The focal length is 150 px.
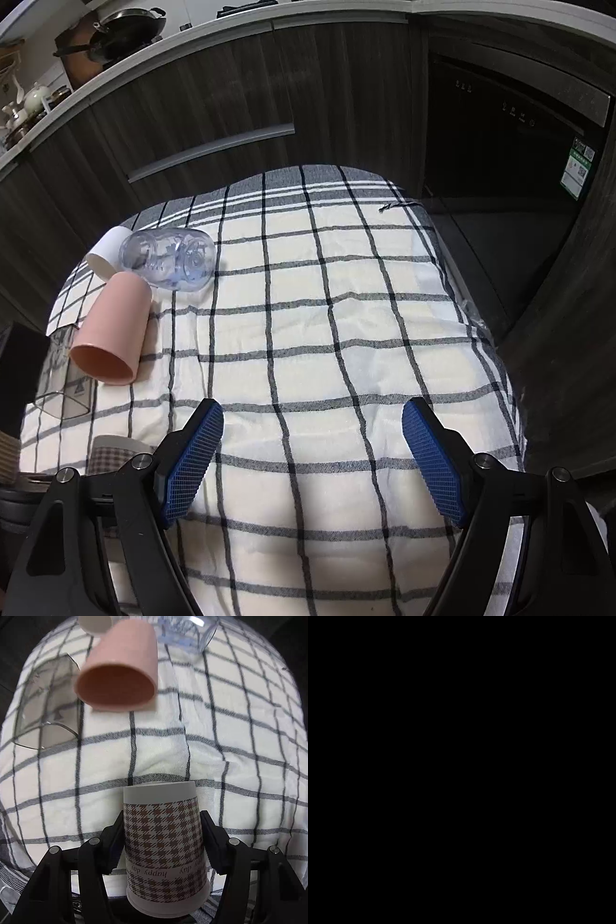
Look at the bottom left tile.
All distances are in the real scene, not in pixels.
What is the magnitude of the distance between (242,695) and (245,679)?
0.035m

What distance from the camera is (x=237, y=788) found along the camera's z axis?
15.0cm

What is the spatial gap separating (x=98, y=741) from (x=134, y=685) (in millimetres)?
69

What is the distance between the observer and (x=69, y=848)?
0.446 ft

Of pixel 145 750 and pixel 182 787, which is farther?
pixel 145 750

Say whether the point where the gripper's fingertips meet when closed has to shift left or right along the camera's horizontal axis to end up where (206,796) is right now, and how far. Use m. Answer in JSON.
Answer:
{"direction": "right", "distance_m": 0.047}

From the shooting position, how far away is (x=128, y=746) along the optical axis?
0.146m

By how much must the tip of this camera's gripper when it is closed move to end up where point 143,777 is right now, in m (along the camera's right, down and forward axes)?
(-0.019, -0.034, 0.016)

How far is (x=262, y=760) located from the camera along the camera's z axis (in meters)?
0.153

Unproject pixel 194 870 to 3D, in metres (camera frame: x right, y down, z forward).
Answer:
(0.024, 0.062, 0.071)

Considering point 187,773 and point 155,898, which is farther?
point 187,773

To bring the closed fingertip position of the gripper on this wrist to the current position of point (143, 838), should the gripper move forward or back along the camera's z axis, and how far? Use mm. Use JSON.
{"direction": "back", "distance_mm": 52}

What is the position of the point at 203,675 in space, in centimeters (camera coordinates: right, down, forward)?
(6.3, -12.6, 15.5)

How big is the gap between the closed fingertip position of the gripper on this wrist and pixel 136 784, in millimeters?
40

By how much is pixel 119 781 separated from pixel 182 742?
0.075m

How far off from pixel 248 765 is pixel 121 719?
15.8 centimetres

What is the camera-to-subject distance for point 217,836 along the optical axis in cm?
7.6

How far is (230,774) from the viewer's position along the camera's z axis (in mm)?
150

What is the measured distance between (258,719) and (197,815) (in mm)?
168

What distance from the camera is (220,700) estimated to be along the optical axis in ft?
0.508

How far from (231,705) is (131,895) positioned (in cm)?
22.5

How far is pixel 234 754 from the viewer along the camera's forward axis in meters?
0.151

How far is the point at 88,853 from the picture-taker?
64mm

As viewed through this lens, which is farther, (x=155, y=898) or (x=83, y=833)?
(x=83, y=833)

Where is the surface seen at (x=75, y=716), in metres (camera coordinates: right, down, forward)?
(-0.092, -0.063, 0.143)
